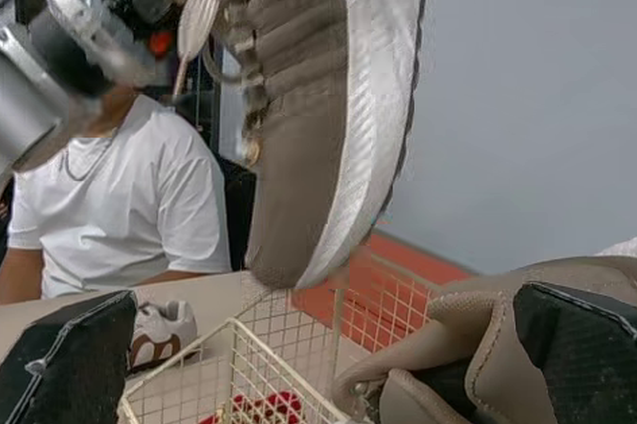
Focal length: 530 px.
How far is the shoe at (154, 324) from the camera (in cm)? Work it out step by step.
Real span ≈ 6.8 cm
Edges: (147, 302), (166, 360)
Apparent span = sqrt((166 - 147)^2 + (360 - 302)^2) = 61 px
Distance = focal length * real span / apparent span = 530 * 6.8 / 61 = 59.1 cm
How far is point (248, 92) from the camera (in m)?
0.186
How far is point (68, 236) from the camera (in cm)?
94.5
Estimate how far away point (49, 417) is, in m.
0.066
